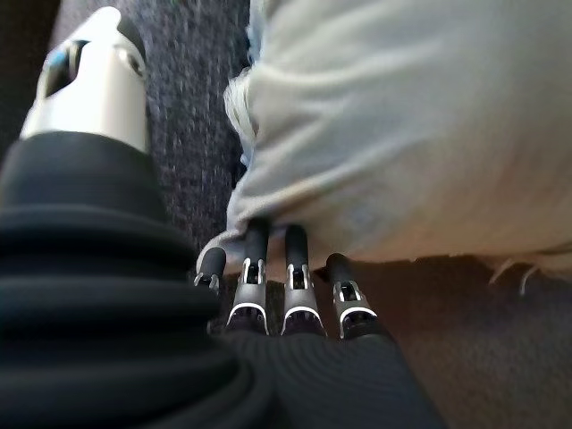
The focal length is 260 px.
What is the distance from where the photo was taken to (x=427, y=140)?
4.07 inches

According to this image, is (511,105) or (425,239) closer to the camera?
(511,105)

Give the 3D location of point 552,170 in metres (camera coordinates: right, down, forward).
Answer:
(0.145, -0.024, 0.128)

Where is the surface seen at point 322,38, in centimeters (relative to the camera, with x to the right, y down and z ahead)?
(2.5, -7.3, 10.7)

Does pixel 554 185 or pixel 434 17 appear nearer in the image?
pixel 434 17

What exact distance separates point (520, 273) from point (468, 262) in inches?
2.04

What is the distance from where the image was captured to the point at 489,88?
10.0cm

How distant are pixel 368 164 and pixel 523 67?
0.068m

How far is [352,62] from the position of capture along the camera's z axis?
0.339 feet

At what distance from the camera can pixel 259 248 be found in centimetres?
11.6

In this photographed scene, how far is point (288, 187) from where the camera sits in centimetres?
11.8

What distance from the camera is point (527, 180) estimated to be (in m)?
0.129

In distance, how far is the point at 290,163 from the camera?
115 millimetres

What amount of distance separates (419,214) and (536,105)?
63mm

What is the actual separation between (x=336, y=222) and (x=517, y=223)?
12.2cm

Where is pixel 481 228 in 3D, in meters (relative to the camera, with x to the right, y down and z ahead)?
(0.126, 0.006, 0.151)

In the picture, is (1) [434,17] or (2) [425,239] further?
(2) [425,239]

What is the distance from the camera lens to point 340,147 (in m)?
0.109

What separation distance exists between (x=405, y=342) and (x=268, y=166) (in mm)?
424

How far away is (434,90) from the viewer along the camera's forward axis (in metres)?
0.100

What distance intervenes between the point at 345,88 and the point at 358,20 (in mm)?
25
